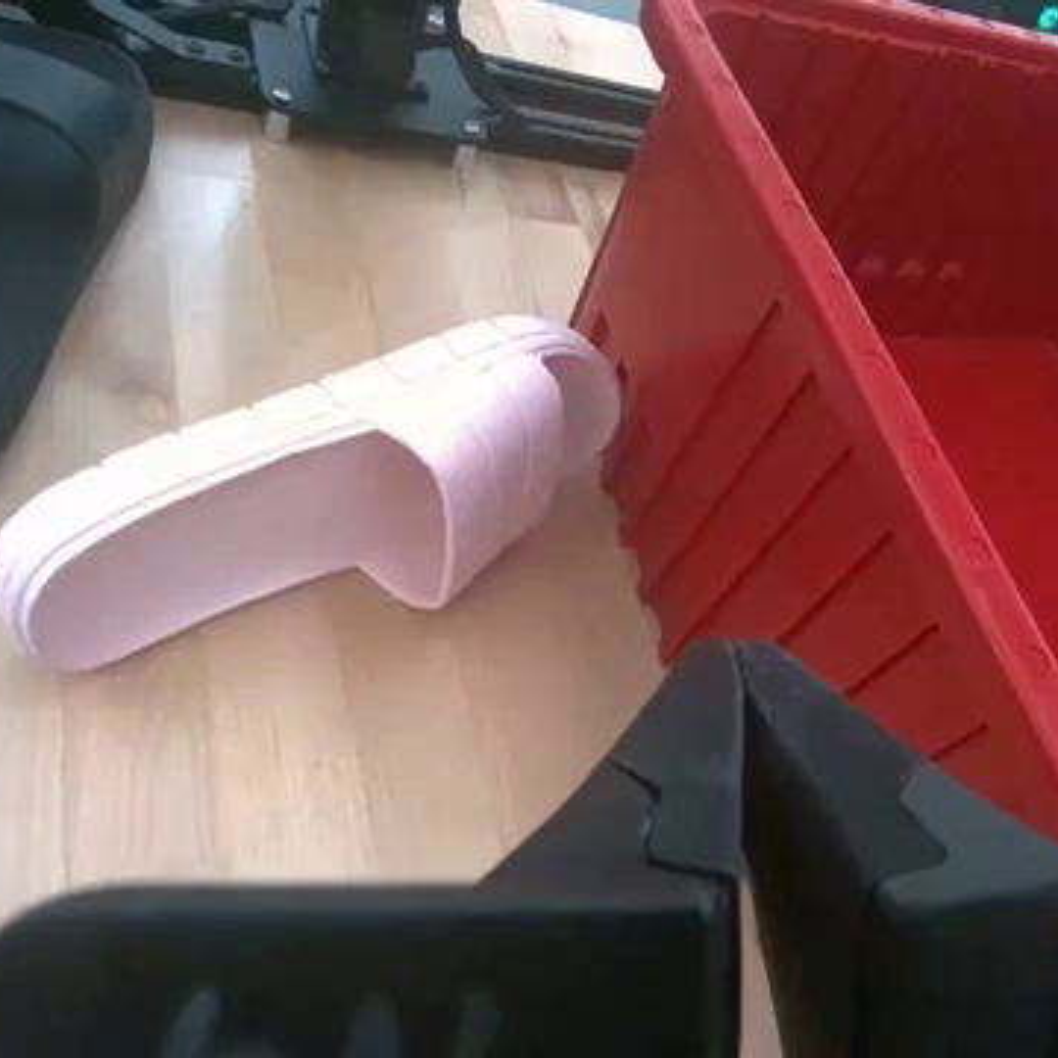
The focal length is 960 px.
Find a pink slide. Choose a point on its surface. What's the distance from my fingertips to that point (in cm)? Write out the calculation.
Where the fingertips would meet: at (754, 687), depth ~ 10.9 cm
Pink slide: at (383, 471), depth ~ 35.2 cm
Forward = object depth - fingertip depth = 35.2 - 10.9 = 24.3 cm
Right of the fingertips ~ -11.3 cm
Down from the fingertips ~ -3.8 cm
Straight-line distance = sqrt(forward**2 + right**2 + down**2) = sqrt(24.3**2 + (-11.3)**2 + (-3.8)**2) = 27.1 cm
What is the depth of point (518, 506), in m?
0.388
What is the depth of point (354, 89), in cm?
54.0
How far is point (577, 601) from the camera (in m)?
0.442
